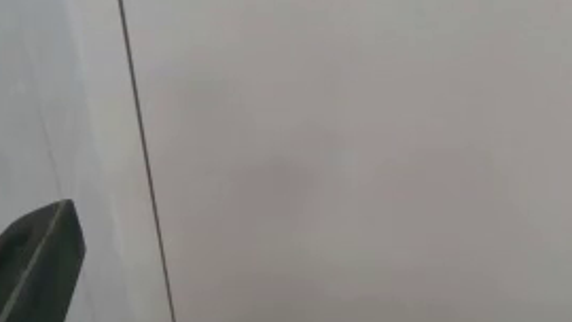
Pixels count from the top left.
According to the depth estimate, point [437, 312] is 59.2 cm from the camera.
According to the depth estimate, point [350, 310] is 58.9 cm from the camera.
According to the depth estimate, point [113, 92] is 47.1 cm from the camera.
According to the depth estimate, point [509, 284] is 57.4 cm from the camera.
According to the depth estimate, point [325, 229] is 54.0 cm from the camera.
